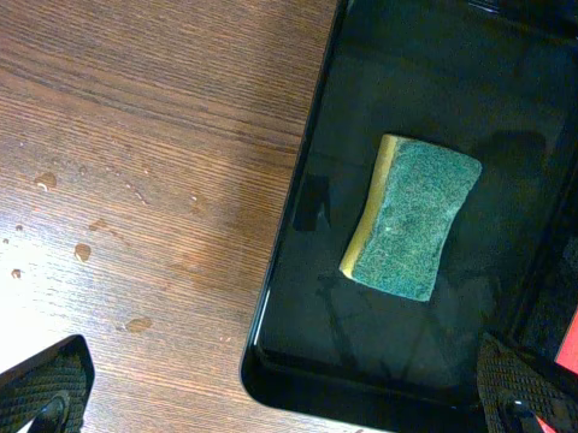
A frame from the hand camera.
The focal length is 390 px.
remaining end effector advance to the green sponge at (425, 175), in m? 0.145 m
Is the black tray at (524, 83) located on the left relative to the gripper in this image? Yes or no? no
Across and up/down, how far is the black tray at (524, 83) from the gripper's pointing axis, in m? 0.152 m to the right; 0.040 m up
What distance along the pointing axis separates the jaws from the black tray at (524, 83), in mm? 190 mm
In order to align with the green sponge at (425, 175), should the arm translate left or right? right
